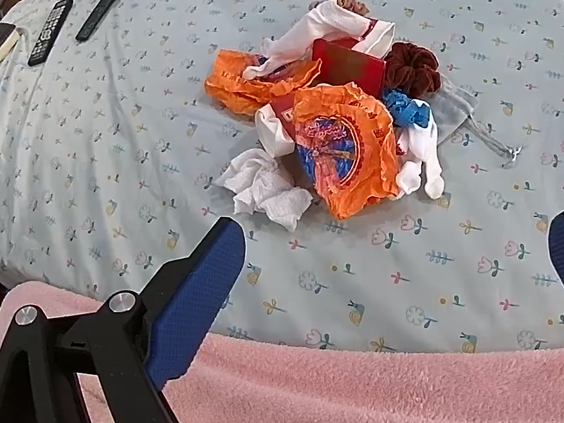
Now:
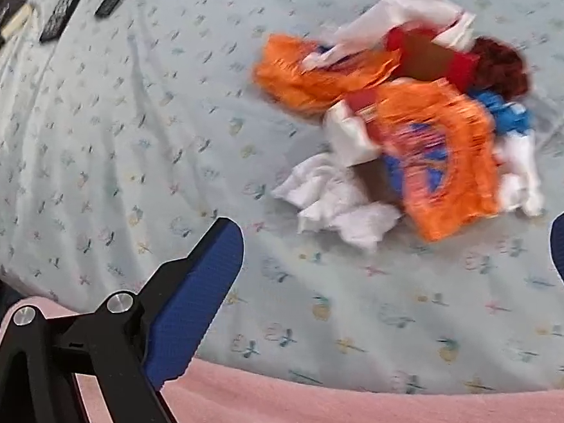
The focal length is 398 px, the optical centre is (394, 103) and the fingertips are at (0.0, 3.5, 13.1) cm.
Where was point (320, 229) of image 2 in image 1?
[253, 211]
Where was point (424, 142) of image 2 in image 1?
[331, 135]
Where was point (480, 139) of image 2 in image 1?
[382, 132]
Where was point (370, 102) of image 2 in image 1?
[291, 104]
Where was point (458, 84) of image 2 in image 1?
[365, 85]
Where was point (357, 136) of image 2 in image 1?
[277, 133]
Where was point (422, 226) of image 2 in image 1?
[332, 207]
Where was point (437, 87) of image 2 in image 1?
[346, 89]
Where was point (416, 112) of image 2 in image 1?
[324, 111]
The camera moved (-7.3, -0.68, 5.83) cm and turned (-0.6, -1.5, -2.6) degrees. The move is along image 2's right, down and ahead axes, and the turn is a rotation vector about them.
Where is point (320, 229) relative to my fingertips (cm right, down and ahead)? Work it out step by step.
Same point in image 1: (253, 211)
Lens distortion: too large to triangulate
Depth by eye ≈ 31.2 cm
Right of the camera ≈ -6.1 cm
Down from the camera ≈ 10.4 cm
From the fingertips = (right, down, depth) - fingertips = (-6.1, 10.4, 31.2) - (0.0, 3.5, 13.1) = (-6.1, 6.9, 18.1) cm
Is that point where the fingertips would close? no
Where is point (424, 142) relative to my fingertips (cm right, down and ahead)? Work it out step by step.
Same point in image 1: (331, 135)
Lens distortion: small
Corrected for the turn = (331, 135) rotated by (0.6, 1.5, 2.6) degrees = (340, 128)
Shift in x = 340 - 424 = -84 px
Pixels from centre = 340 - 394 = -54 px
Depth = (focal length * move right - pixels from centre * move ahead) / shift = (398 * (-7.3) - (-54) * 5.83) / (-84) = (-2905.4 - (-314.82)) / (-84) = -2590.58 / (-84) = 30.8 cm
Right of the camera = (x - centre x) * depth / focal length = (424 - 394) * 30.8 / 398 = 2.3 cm
Down from the camera = (y - centre y) * depth / focal length = (142 - 103) * 30.8 / 398 = 3.0 cm
From the fingertips = (right, down, depth) - fingertips = (2.3, 3.0, 30.8) - (0.0, 3.5, 13.1) = (2.3, -0.5, 17.7) cm
Is that point where the fingertips would close? no
